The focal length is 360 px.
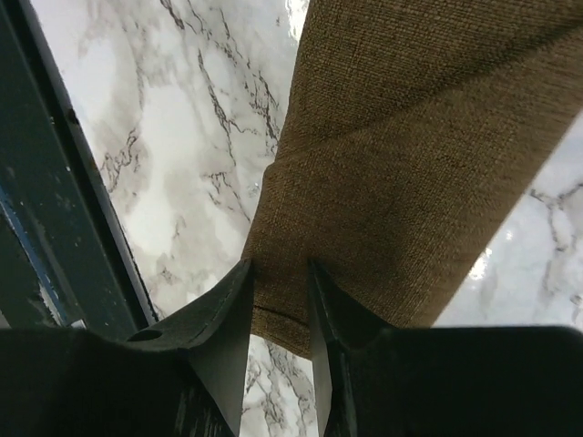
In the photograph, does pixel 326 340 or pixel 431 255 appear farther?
pixel 431 255

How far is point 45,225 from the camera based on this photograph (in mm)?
217

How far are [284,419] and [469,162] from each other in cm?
19.7

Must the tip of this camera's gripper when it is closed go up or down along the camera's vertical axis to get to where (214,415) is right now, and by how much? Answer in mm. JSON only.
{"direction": "down", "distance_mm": 24}

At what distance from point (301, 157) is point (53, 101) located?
0.137m

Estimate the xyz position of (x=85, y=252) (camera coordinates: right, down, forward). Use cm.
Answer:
(-12.8, 2.0, 21.8)

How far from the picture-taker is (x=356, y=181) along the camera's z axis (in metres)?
0.127

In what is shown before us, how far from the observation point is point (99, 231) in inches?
8.19

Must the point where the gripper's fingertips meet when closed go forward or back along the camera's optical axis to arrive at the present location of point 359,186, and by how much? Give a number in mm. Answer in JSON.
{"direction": "back", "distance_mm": 22}

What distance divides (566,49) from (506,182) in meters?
0.040

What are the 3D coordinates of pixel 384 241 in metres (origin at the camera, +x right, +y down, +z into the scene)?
(0.033, 0.008, 0.131)

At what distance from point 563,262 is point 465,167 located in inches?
2.45

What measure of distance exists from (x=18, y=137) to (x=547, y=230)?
0.257 meters

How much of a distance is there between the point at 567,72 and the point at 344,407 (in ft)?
0.360

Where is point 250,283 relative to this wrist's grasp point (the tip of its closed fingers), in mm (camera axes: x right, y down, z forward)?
(-10, 4, -15)

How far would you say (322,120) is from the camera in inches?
4.94

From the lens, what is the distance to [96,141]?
178mm

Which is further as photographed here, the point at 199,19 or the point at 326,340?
the point at 199,19

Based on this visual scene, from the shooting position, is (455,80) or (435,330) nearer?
(435,330)

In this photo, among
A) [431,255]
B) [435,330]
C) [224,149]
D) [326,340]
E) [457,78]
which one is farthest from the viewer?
[224,149]

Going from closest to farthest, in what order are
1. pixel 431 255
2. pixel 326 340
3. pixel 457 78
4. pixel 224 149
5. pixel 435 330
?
pixel 435 330 → pixel 326 340 → pixel 457 78 → pixel 431 255 → pixel 224 149

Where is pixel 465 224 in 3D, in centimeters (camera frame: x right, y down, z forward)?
(6.0, 0.1, 12.4)

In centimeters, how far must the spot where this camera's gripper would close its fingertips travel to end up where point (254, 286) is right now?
1.3

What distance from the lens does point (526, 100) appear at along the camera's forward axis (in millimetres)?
106

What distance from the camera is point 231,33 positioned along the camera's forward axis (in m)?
0.137

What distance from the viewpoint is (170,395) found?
0.055m

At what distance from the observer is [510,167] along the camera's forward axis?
0.377 feet
